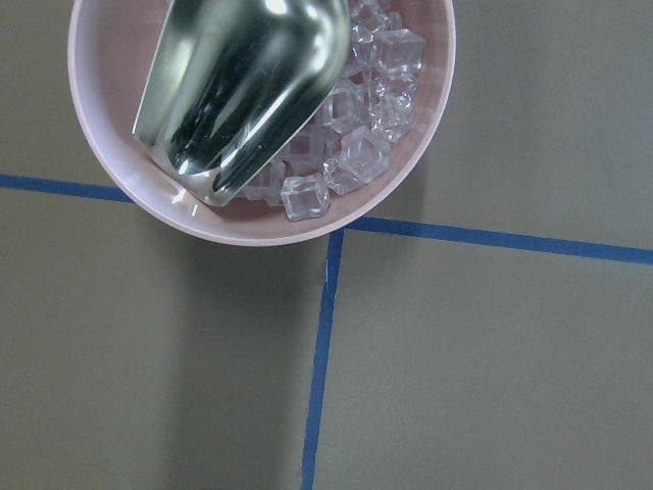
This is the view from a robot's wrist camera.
> So how far away from us is the spot at 475,382 in this picture, in millimeters? No need to be exact. Say it as you would aloud.
Three hundred thirty-two millimetres.
> distance camera the spot at 256,111
[millimeters] No need to be exact. Say it as you would aloud.
Two hundred fifty-nine millimetres.
> How much more distant from the viewpoint is the spot at 586,366 than the spot at 191,34, in millimeters? No need to be exact. Say it as you would aloud.
Seventy-five millimetres.
